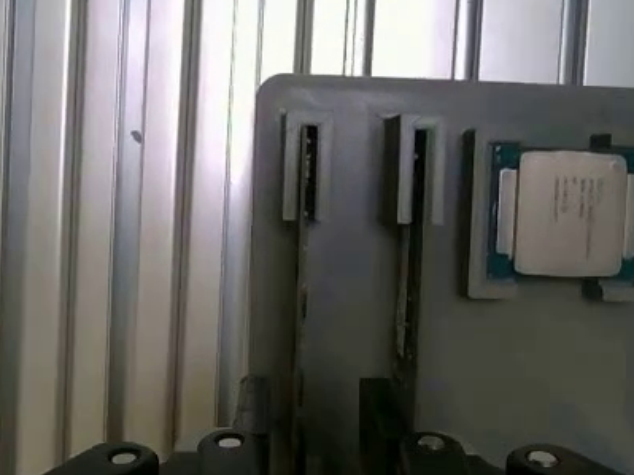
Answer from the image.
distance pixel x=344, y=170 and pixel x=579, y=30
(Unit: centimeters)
10.4
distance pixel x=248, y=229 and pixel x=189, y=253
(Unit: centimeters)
2.3
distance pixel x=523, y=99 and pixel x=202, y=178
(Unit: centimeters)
11.8
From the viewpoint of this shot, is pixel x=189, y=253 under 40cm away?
Yep.
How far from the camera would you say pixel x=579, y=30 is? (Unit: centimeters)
23.6
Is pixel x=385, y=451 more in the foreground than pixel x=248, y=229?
Yep.
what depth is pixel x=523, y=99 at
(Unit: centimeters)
22.6
